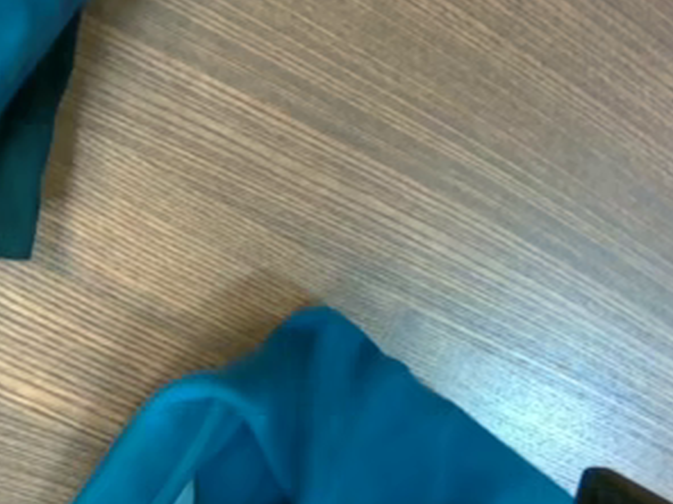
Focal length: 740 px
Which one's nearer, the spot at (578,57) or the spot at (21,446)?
the spot at (21,446)
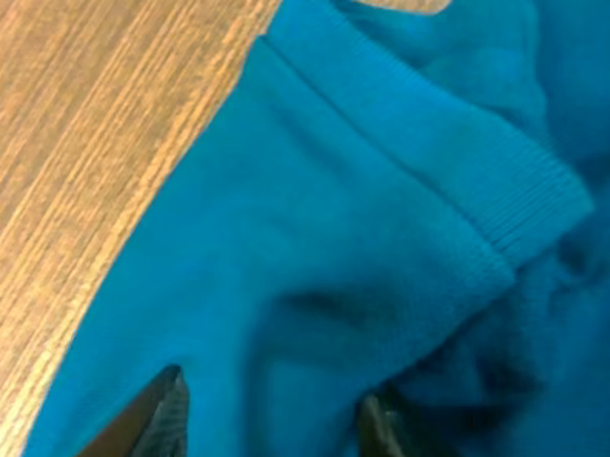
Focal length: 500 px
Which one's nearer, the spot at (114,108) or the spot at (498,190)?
the spot at (498,190)
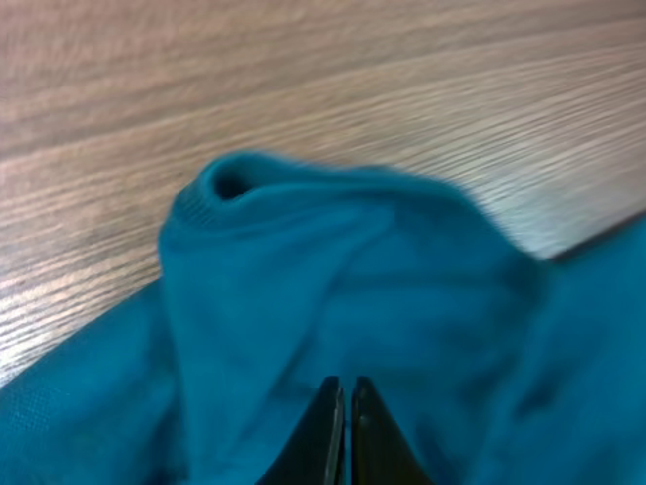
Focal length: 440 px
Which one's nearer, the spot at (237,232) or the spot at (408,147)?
the spot at (237,232)
